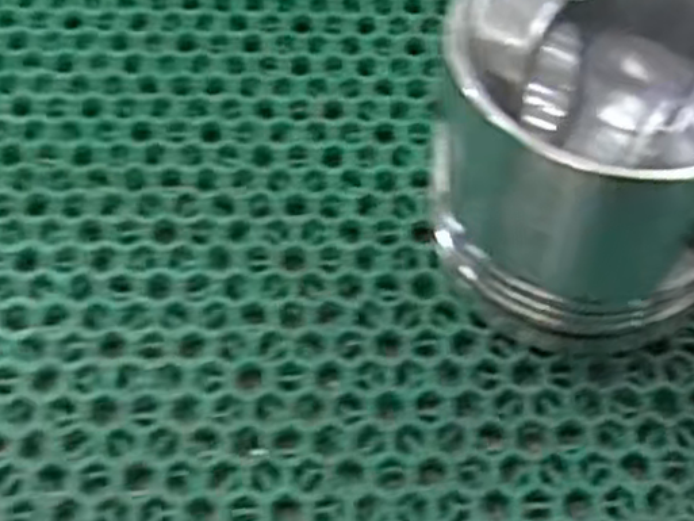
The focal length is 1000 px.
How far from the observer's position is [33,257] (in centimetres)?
32.6

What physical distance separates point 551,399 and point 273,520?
0.089 metres

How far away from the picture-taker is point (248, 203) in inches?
13.21

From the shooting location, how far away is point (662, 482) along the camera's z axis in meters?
0.280

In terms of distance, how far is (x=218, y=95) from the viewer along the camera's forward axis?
361 millimetres

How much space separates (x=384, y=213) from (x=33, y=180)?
0.379 ft

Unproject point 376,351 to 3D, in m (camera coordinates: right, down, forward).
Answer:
(0.010, 0.028, 0.305)

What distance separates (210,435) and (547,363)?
4.04 inches

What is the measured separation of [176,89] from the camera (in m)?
0.362

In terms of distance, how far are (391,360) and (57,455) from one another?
0.326ft

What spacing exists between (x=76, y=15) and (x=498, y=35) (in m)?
0.184

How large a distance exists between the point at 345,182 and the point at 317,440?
93 millimetres

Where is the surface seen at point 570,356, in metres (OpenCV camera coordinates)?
(0.069, 0.030, 0.302)

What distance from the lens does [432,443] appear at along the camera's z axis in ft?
0.950

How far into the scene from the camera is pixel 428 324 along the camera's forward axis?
31.1 centimetres

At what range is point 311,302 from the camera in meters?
0.315

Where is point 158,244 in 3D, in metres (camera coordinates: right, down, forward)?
(-0.059, -0.004, 0.328)

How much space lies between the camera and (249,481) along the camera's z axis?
28.5cm
